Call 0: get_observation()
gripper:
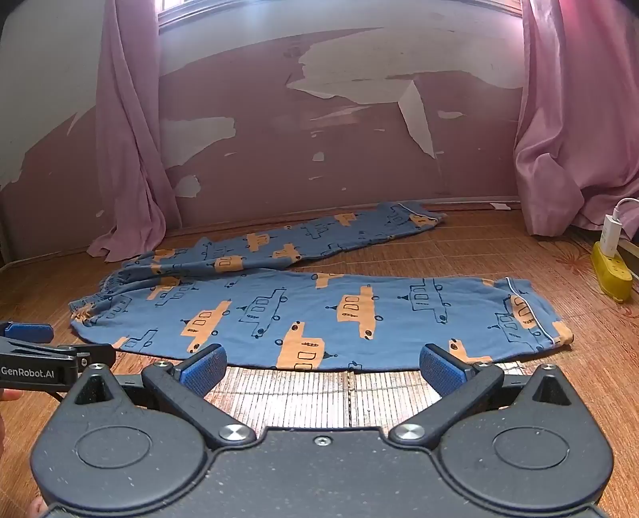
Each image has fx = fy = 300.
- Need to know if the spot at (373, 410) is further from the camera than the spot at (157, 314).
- No
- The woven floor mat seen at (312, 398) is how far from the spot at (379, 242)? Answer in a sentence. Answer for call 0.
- The estimated distance from the woven floor mat seen at (312, 398) to the spot at (379, 242) is 329 millimetres.
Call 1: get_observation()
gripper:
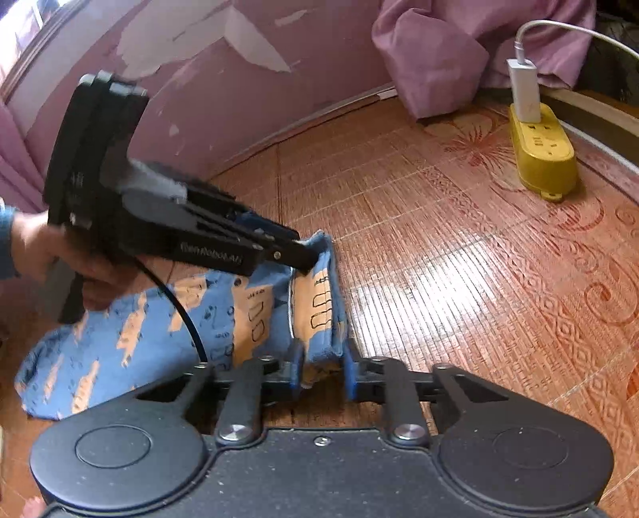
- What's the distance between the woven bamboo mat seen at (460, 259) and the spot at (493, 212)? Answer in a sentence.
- The segment joining the woven bamboo mat seen at (460, 259) and the spot at (493, 212) has a length of 57 millimetres.
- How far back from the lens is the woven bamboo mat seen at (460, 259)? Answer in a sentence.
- In camera coordinates, the woven bamboo mat seen at (460, 259) has a depth of 189 millimetres.
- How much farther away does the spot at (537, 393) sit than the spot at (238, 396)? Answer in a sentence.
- The spot at (537, 393) is farther from the camera than the spot at (238, 396) by 43 millimetres.
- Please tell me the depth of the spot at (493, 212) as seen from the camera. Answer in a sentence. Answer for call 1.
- Looking through the camera, the spot at (493, 212) is about 203 millimetres away.
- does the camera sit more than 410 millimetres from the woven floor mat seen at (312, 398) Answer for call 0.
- No
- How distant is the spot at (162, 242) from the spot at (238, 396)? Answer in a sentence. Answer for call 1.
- Measured in 3D, the distance from the spot at (238, 396) to the spot at (162, 242) is 88 millimetres.
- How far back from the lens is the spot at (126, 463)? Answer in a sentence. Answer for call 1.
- By my estimate, the spot at (126, 463) is 39 millimetres from the camera.
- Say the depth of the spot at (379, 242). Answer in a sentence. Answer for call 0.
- The spot at (379, 242) has a depth from the camera of 493 millimetres.
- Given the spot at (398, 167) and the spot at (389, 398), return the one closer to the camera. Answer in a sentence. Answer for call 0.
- Of the two, the spot at (398, 167) and the spot at (389, 398), the one nearest the camera is the spot at (389, 398).
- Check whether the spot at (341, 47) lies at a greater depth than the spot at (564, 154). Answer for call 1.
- Yes
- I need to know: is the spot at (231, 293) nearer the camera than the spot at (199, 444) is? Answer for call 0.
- No
